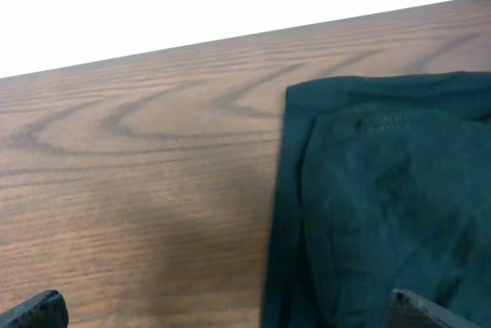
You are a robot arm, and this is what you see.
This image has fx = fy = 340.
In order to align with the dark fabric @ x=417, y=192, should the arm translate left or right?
right

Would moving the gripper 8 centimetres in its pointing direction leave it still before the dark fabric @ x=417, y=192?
yes

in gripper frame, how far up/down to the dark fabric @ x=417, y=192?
down by 4.6 centimetres

